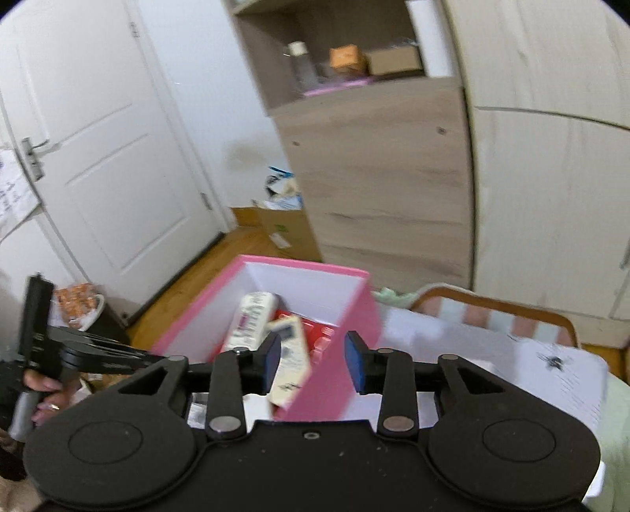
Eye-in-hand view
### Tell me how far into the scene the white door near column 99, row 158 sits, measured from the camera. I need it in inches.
The depth is 38.5 in.

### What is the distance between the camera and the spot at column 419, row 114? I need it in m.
0.462 m, roughly.

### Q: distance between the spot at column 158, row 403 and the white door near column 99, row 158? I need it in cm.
~139.7 cm

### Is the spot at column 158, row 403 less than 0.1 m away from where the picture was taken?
yes

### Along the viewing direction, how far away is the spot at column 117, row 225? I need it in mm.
Close to 1118 mm.

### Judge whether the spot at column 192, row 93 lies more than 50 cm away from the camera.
yes

